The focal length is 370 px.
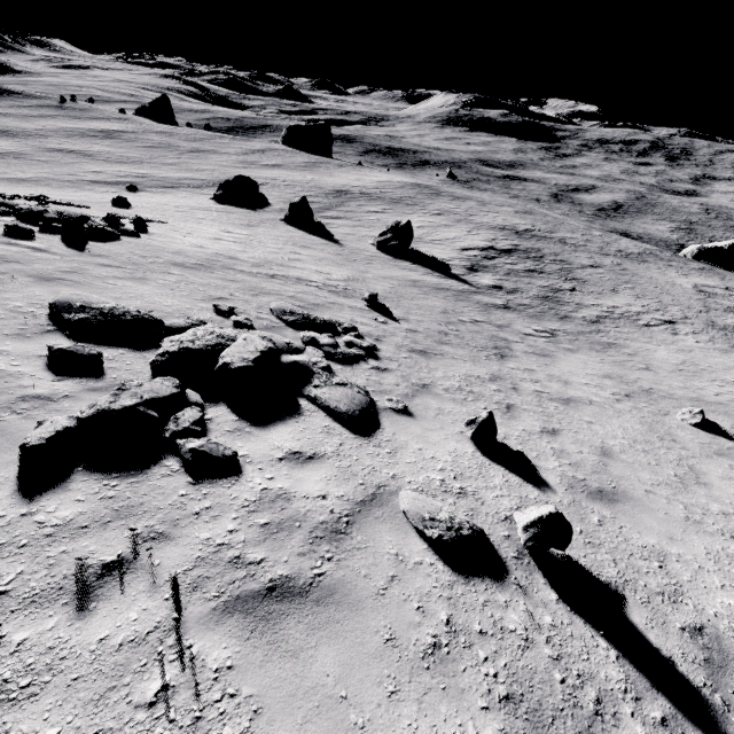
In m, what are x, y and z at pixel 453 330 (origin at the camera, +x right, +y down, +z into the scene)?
(3.35, -1.40, 14.20)

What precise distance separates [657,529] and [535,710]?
4.41m

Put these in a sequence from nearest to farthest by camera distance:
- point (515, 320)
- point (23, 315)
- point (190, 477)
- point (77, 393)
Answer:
point (190, 477) → point (77, 393) → point (23, 315) → point (515, 320)

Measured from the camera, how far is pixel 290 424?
5.80m

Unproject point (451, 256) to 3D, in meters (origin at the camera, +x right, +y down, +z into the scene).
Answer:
(6.24, -8.20, 27.19)

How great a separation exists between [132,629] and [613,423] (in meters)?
10.7

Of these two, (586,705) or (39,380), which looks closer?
(586,705)

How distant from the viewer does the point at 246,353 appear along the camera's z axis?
261 inches

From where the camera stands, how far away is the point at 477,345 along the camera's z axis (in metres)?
13.3

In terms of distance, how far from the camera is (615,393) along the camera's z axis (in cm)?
1199

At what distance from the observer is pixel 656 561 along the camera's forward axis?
5.29 meters

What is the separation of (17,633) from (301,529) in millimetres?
2252

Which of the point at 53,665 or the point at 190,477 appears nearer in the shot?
the point at 53,665

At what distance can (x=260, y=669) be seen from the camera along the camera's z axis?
2775 mm

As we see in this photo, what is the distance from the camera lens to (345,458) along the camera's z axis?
539cm

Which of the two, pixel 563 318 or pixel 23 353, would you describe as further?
pixel 563 318

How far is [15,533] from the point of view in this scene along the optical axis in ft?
10.5

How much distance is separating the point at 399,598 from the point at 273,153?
82.1 m

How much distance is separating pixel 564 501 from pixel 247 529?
4967 millimetres

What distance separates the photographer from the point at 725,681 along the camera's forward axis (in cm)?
388

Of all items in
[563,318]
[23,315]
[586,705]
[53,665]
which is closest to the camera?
[53,665]

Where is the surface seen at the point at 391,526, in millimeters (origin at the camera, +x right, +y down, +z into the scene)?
(295, 1912, 4387)

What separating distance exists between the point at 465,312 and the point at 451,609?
48.1 feet
